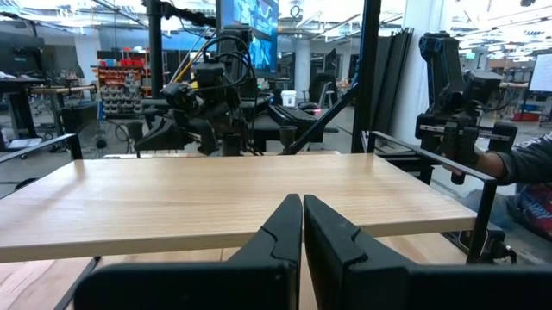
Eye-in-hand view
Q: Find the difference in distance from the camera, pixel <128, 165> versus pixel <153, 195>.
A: approx. 9.0cm
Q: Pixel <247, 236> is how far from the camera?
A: approx. 24.8cm
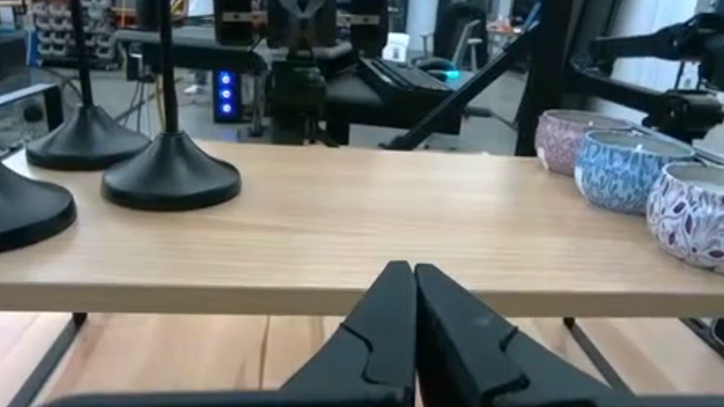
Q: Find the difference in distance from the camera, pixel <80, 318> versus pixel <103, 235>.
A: approx. 16.1cm
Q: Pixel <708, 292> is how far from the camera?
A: approx. 26.8cm
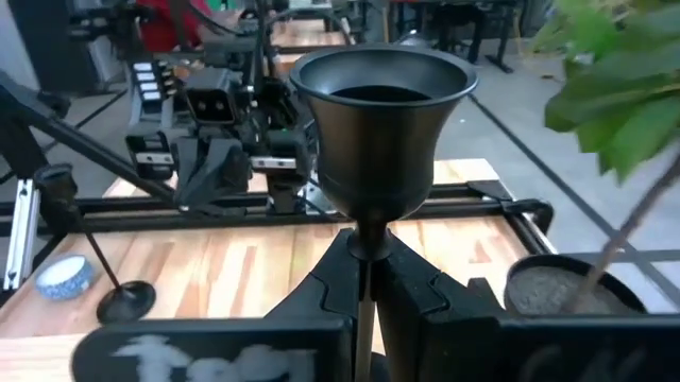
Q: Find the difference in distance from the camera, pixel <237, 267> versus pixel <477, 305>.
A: approx. 43.0cm
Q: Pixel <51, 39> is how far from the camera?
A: approx. 340.2cm
